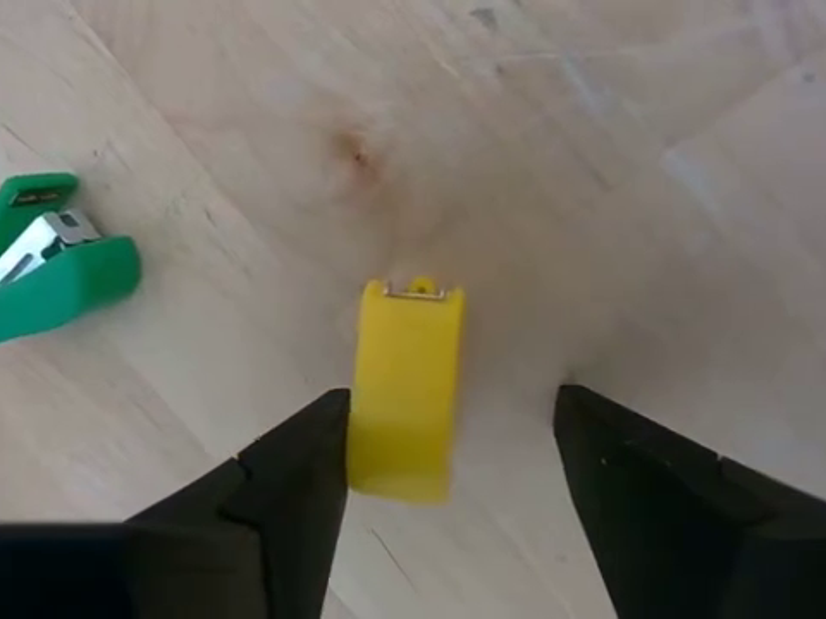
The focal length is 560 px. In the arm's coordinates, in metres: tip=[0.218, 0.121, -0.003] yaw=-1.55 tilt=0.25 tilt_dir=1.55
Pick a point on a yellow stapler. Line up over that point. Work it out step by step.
Yellow stapler: at (406, 389)
Spot straight below the gripper: (453, 408)
Gap right in the picture ~ -0.005 m
Gap up in the picture ~ 0.013 m
Picture right, in the arm's axes = (cos(yaw), sin(yaw)) = (cos(-1.55), sin(-1.55)) = (0.021, -1.000)
Picture up, in the arm's axes = (-sin(yaw), cos(yaw)) = (1.000, 0.021)
Move = gap right * picture right + gap up * picture up = -0.005 * (0.021, -1.000) + 0.013 * (1.000, 0.021) = (0.013, 0.005) m
New position = tip + move = (0.218, 0.121) + (0.013, 0.005) = (0.231, 0.126) m
Length of the move = sqrt(0.013**2 + 0.005**2) = 0.014 m
Lined up already (within 0.02 m)? 0.014 < 0.02, so yes
